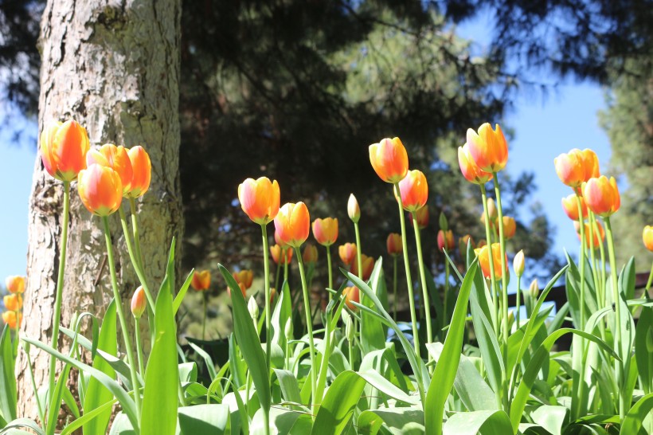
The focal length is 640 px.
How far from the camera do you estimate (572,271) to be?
55.2 inches

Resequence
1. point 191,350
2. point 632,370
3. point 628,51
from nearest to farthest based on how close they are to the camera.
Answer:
point 632,370
point 191,350
point 628,51

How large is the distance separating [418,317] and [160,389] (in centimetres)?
203

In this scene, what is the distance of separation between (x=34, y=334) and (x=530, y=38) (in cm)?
397

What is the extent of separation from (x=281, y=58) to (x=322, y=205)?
1160mm

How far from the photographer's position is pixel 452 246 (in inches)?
82.4

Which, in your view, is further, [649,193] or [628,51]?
[649,193]

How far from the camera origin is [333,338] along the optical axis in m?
1.38

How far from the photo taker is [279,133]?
471 cm

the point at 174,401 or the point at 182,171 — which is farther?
the point at 182,171

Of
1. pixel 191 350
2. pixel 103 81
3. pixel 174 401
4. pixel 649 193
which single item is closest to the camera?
pixel 174 401

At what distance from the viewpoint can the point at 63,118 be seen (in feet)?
5.73

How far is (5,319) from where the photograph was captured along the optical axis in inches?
71.6

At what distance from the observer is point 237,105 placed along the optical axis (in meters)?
4.96

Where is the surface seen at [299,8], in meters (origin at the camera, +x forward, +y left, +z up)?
(4.39, 0.19, 1.44)

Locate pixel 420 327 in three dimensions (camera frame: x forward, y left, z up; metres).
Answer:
(2.37, -0.35, -0.41)

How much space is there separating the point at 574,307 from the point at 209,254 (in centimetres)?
421

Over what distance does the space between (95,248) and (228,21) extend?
302cm

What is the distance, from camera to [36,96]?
17.2 feet

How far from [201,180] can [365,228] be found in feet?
4.05

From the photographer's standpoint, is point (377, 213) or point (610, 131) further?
point (610, 131)

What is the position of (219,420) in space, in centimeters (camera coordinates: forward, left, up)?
(86, 15, -27)

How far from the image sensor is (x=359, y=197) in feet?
14.6
